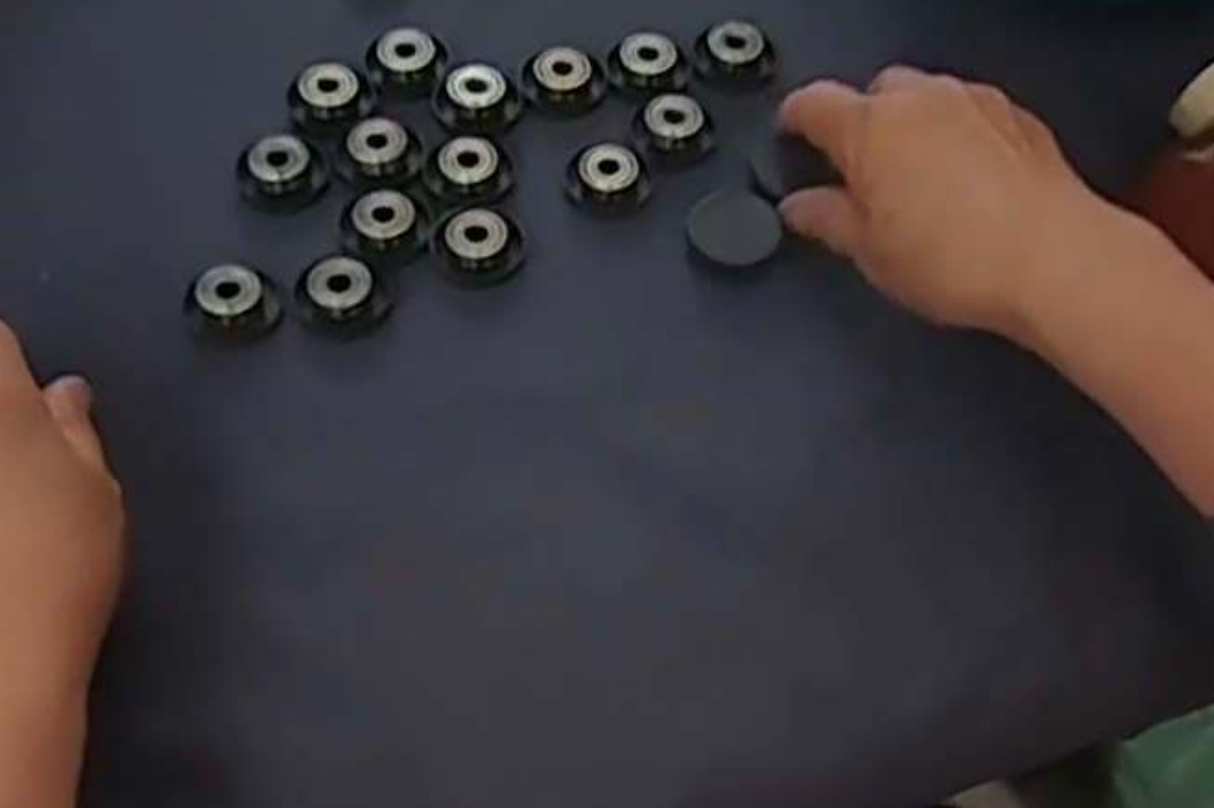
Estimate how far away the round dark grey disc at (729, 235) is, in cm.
45.4
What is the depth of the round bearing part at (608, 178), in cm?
46.7
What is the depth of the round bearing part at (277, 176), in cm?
47.1
